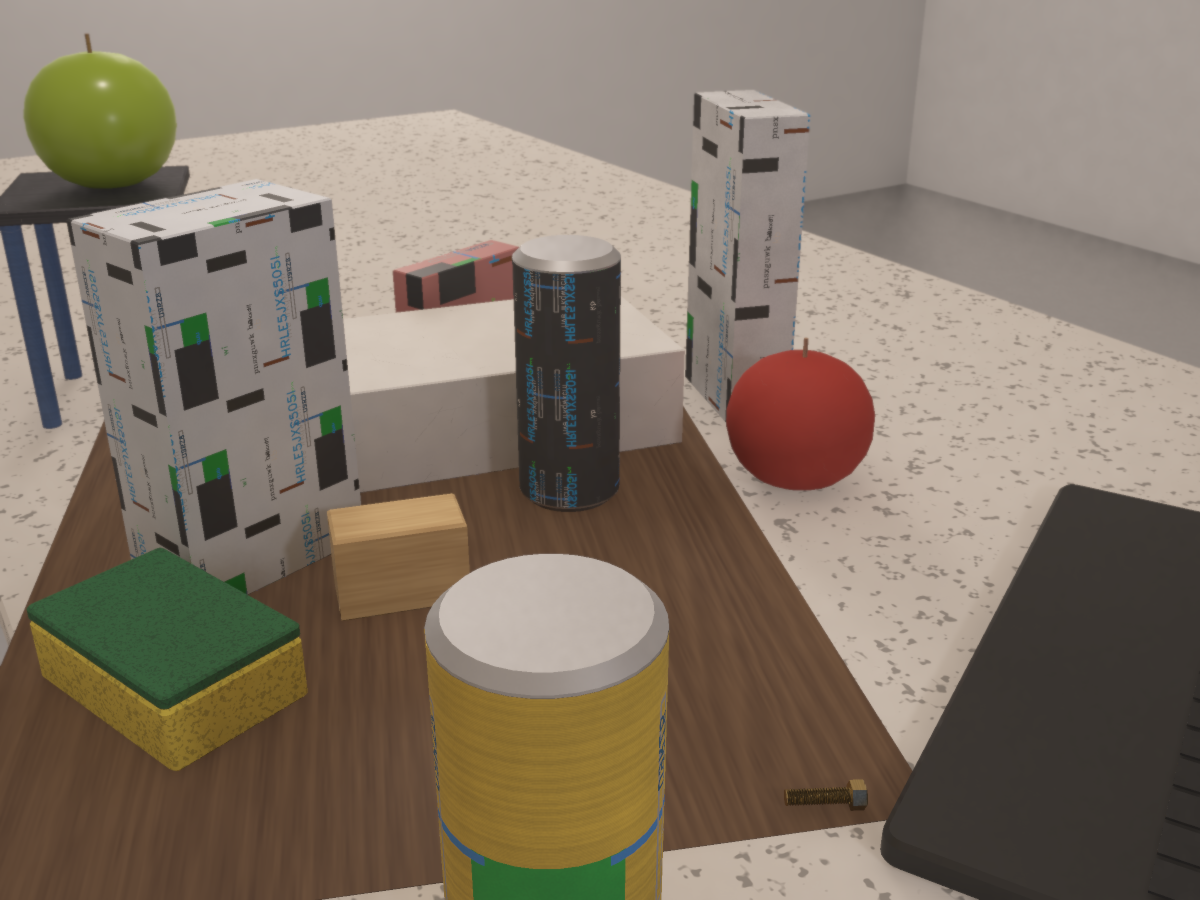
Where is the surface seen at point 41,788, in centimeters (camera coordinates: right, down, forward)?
(-20.3, 12.3, 44.6)

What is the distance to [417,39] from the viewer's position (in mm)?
3136

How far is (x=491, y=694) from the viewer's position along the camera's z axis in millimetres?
306

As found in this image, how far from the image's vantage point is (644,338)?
2.298ft

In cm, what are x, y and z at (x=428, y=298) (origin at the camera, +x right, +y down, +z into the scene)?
(-10.6, -9.4, 75.8)

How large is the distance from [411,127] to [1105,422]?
3.446 feet

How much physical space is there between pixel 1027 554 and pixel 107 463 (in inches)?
19.29

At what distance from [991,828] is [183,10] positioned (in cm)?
286.6

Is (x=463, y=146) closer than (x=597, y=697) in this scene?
No

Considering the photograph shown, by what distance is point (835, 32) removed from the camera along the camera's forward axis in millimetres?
3861

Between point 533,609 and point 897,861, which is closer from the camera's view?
point 533,609

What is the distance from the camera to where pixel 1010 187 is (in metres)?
3.905

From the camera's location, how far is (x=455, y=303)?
2.552ft

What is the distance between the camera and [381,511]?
550 millimetres

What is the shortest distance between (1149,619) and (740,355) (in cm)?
27.3

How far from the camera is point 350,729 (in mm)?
476

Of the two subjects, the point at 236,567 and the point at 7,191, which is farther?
the point at 7,191
